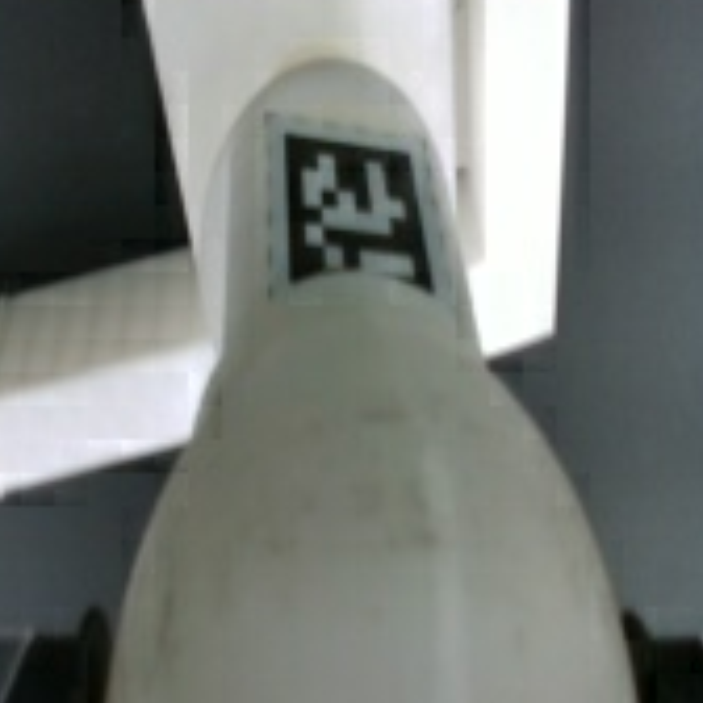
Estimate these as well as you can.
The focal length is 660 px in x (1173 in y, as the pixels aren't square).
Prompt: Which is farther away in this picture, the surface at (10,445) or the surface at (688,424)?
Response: Comparing how far the surface at (10,445) and the surface at (688,424) are from the camera, the farther is the surface at (688,424).

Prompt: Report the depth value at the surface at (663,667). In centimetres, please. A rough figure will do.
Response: The picture puts the surface at (663,667) at a depth of 9 cm.

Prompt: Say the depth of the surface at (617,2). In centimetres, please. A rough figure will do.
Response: The camera is separated from the surface at (617,2) by 20 cm.

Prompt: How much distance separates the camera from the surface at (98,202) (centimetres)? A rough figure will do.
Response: The z-distance from the camera to the surface at (98,202) is 20 cm.

